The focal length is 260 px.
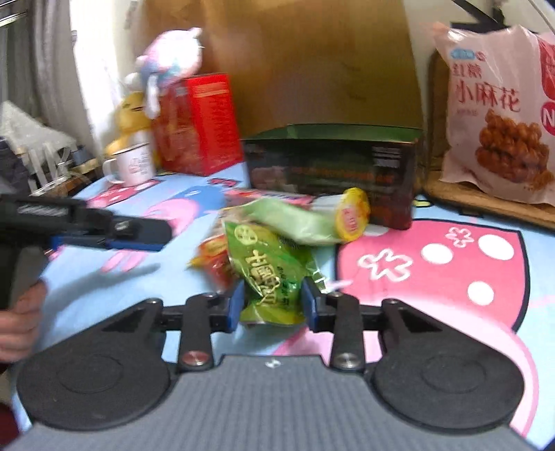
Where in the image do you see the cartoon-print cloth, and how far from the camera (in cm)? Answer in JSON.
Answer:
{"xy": [451, 271], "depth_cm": 16.7}

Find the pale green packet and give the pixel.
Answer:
(295, 222)

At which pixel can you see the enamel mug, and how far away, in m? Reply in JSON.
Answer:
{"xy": [134, 165], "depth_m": 0.518}

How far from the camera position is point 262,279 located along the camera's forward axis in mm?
133

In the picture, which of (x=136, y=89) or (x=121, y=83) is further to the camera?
(x=121, y=83)

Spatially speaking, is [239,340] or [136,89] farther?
[136,89]

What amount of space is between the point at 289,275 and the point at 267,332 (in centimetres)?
4.9

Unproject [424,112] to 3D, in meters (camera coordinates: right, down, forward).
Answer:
(0.252, -0.180, 0.342)

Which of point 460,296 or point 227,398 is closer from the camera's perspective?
point 227,398

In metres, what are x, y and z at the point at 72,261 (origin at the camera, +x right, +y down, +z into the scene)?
(-0.277, 0.054, 0.281)

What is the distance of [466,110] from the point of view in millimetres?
241

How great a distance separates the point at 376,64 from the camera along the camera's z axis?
0.329 metres

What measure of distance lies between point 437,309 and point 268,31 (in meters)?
0.503

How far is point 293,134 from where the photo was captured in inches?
14.96

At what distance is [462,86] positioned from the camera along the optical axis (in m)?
0.232

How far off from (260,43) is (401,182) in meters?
0.398

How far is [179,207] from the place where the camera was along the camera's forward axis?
369 mm

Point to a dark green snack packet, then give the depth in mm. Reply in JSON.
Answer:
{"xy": [271, 278], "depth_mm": 135}

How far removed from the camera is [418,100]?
13.13 inches

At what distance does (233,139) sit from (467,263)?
1.557ft

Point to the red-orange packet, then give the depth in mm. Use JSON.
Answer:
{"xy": [212, 258], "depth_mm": 208}

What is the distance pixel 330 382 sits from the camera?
0.160 ft
